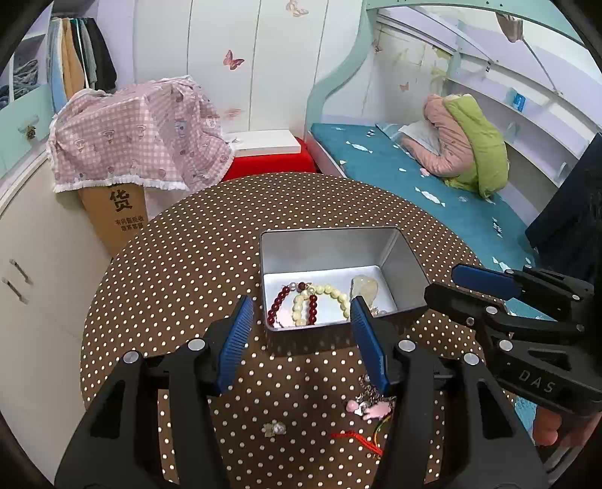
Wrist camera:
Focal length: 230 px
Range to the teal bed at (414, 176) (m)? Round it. approximately 1.09 metres
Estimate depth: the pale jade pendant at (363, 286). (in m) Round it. approximately 0.25 metres
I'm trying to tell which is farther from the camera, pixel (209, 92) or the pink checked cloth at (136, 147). pixel (209, 92)
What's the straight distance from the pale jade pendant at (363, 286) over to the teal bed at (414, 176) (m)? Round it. approximately 1.07 metres
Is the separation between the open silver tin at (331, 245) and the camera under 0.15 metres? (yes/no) no
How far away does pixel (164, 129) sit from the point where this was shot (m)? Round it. approximately 0.70 metres
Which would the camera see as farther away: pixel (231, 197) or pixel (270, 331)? pixel (231, 197)
